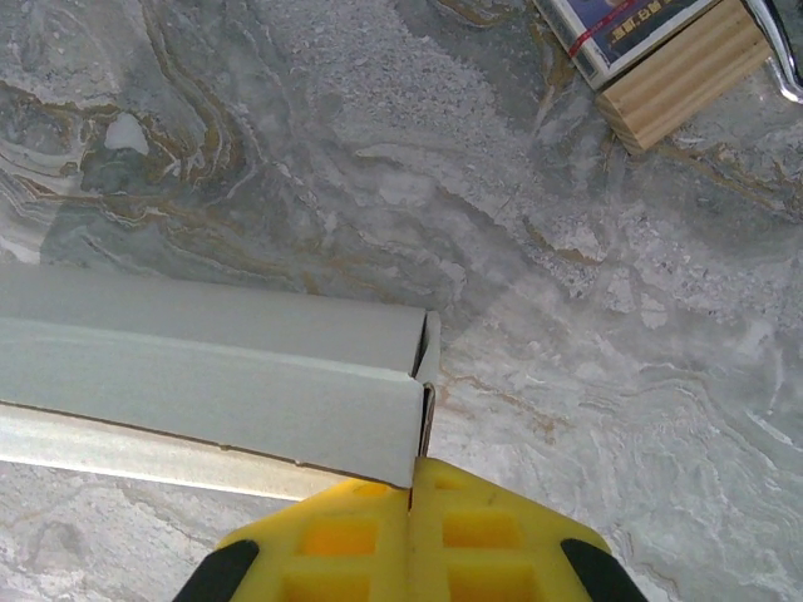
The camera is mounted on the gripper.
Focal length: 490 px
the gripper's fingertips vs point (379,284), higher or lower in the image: lower
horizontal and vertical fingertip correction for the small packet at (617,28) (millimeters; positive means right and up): [83, 88]
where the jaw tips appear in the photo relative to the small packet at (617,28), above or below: below
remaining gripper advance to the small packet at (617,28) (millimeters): 146
